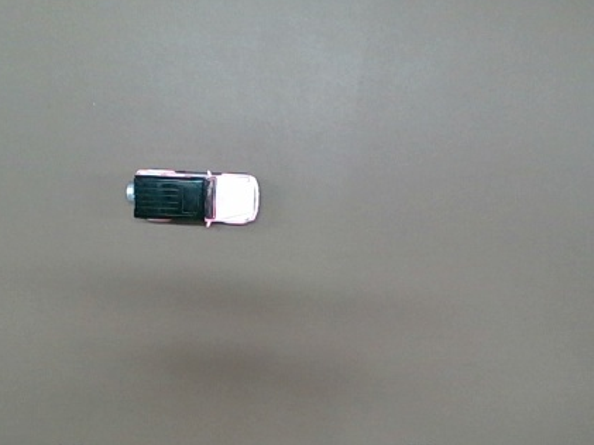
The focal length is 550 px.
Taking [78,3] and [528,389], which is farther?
[528,389]

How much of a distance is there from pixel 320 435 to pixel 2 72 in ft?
1.712

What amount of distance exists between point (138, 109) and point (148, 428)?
35.6 cm

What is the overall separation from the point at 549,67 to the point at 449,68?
0.341ft

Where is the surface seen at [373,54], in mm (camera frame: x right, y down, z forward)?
(77, -171, 569)

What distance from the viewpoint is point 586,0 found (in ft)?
1.868

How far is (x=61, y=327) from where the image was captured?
0.594 m

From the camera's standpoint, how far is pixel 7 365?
597 millimetres

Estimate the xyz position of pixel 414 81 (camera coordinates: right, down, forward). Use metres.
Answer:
(0.120, -0.145, 0.574)

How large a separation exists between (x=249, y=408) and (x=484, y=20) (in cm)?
48.5

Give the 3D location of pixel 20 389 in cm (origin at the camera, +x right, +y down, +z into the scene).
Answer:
(-31.4, 18.9, 60.0)

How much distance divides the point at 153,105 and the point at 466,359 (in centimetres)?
43.9

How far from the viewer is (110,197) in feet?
1.901

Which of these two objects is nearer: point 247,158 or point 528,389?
point 247,158

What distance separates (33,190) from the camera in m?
0.575

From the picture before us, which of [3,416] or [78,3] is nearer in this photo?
[78,3]

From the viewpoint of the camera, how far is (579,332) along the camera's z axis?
2.005 feet

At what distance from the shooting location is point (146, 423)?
610 millimetres

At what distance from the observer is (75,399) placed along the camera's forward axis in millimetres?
604

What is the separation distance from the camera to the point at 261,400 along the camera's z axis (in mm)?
611

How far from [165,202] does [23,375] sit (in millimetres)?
270
